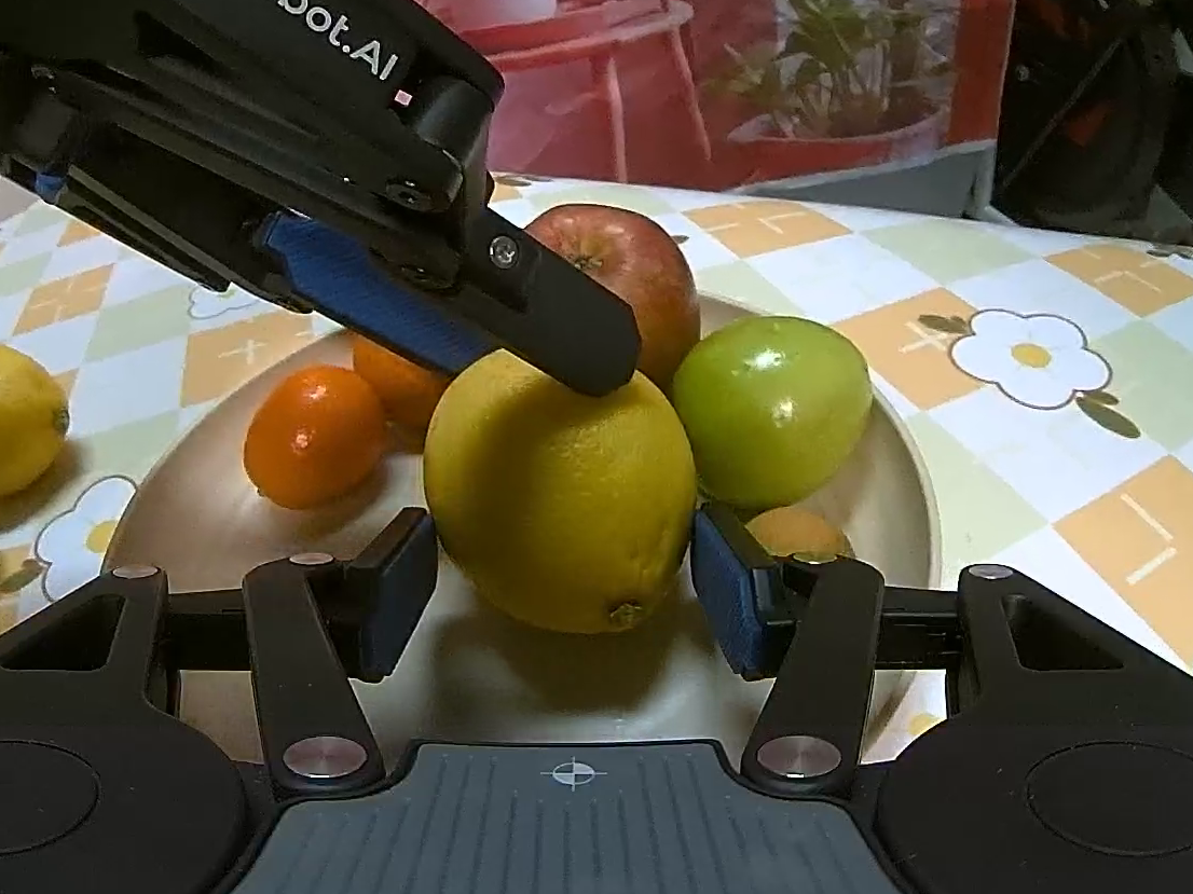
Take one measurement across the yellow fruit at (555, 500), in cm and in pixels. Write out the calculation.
Real span ≈ 4.1 cm
Endpoints: (535, 626), (573, 393)
Span in pixels = √((573 - 535)² + (626 - 393)²) = 236 px
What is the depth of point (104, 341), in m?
0.319
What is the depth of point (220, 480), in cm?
21.0
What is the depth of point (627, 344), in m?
0.130
